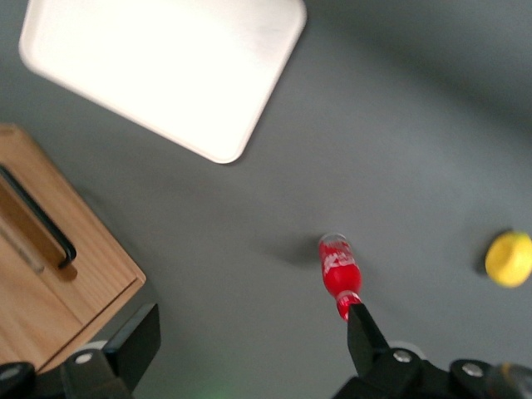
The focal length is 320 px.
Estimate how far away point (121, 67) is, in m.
0.497
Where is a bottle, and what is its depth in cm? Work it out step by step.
Pixel: (337, 274)
Edges: (323, 283), (358, 268)
Size in the image = sqrt((358 - 323)^2 + (283 - 268)^2) = 38 px
Real size ≈ 5.0 cm
Distance = focal length * real size / size in the image = 320 * 5.0 / 38 = 42.1 cm
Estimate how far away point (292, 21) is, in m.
0.460
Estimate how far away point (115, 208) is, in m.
0.560
